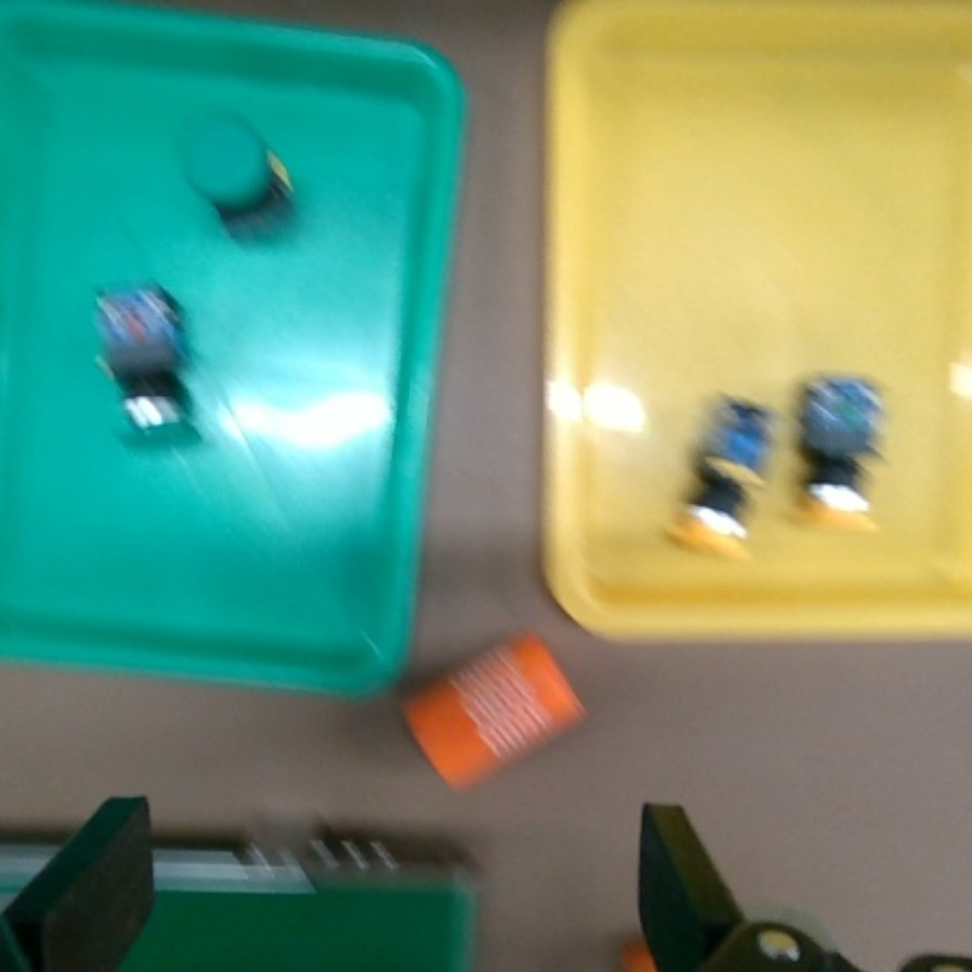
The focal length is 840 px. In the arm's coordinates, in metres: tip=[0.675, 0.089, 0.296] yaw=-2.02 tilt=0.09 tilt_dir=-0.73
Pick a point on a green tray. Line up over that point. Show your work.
Green tray: at (244, 554)
Where the gripper would land: (420, 614)
Error right in the image ≈ -0.095 m
Error up in the image ≈ 0.034 m
Image right, in the arm's axes = (cos(yaw), sin(yaw)) = (cos(-2.02), sin(-2.02)) = (-0.434, -0.901)
Image up, in the arm's axes = (-sin(yaw), cos(yaw)) = (0.901, -0.434)
Move = error right * image right + error up * image up = -0.095 * (-0.434, -0.901) + 0.034 * (0.901, -0.434) = (0.072, 0.071) m
Goal = tip + move = (0.675, 0.089) + (0.072, 0.071) = (0.747, 0.160) m
Length of the move = sqrt(0.072^2 + 0.071^2) = 0.101 m
Lined up already (within 0.02 m)? 0.101 >= 0.02, so no
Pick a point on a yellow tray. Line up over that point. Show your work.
Yellow tray: at (800, 188)
Where the gripper would land: (420, 614)
Error right in the image ≈ 0.210 m
Error up in the image ≈ 0.231 m
Image right, in the arm's axes = (cos(yaw), sin(yaw)) = (cos(-2.02), sin(-2.02)) = (-0.434, -0.901)
Image up, in the arm's axes = (-sin(yaw), cos(yaw)) = (0.901, -0.434)
Move = error right * image right + error up * image up = 0.210 * (-0.434, -0.901) + 0.231 * (0.901, -0.434) = (0.117, -0.289) m
Goal = tip + move = (0.675, 0.089) + (0.117, -0.289) = (0.792, -0.200) m
Length of the move = sqrt(0.117^2 + (-0.289)^2) = 0.312 m
Lined up already (within 0.02 m)? 0.312 >= 0.02, so no
